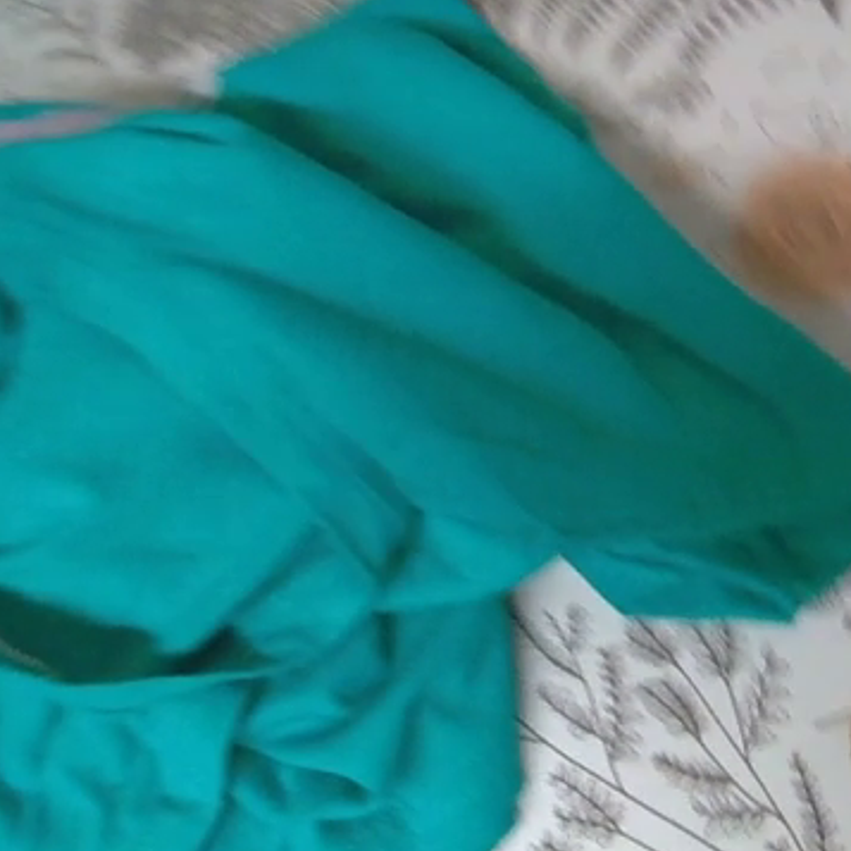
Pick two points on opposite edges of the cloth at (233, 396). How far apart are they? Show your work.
True span ≈ 23.2 cm
Endpoints: (6, 107), (518, 760)
Span in the image = sqrt((518 - 6)^2 + (760 - 107)^2) = 830 px
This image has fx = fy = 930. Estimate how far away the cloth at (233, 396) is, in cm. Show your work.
Depth = focal length * true span / span in the image = 930 * 23.2 / 830 = 26.0 cm
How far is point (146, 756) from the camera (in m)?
0.25
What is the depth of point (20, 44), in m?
0.41
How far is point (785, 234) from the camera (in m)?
0.26
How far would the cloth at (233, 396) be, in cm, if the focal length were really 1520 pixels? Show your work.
Depth = focal length * true span / span in the image = 1520 * 23.2 / 830 = 42.5 cm
